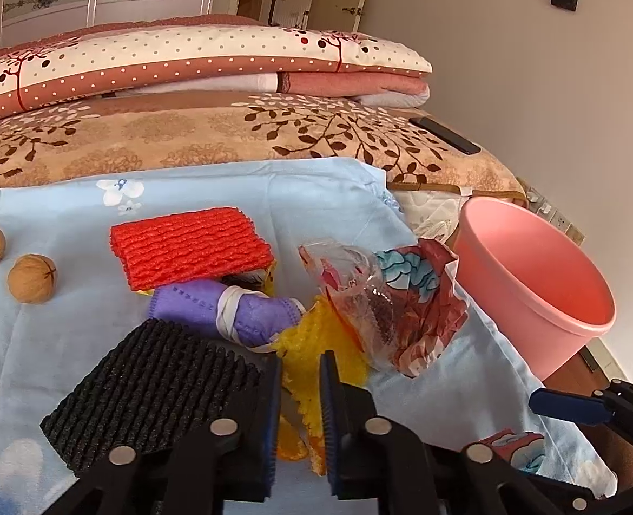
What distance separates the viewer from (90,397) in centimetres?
12.0

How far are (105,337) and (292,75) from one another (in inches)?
22.90

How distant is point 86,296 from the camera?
18.5 cm

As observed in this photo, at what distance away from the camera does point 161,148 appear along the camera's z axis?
0.361m

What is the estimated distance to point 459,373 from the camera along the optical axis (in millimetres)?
203

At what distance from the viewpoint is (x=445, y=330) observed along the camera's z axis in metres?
0.172

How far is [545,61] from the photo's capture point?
3.330 feet

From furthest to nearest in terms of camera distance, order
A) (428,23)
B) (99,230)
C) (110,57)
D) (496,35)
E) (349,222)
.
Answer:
(428,23), (496,35), (110,57), (349,222), (99,230)

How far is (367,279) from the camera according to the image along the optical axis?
6.84 inches

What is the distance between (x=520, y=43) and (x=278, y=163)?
5.062ft

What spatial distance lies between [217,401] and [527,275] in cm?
44.2

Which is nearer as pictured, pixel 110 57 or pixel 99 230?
pixel 99 230

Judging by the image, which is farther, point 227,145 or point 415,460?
point 227,145

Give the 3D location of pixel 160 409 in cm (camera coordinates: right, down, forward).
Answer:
(-6.8, 6.6, 12.3)

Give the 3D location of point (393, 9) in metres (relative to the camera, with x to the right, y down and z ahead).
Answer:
(0.557, -1.734, 1.807)

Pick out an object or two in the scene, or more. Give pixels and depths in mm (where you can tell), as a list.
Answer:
- yellow foam net (315, 354)
- red foam net (191, 246)
- pink bin (542, 289)
- orange scrap (291, 443): 129 mm

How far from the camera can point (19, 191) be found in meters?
0.220

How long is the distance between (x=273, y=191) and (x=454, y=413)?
0.253m
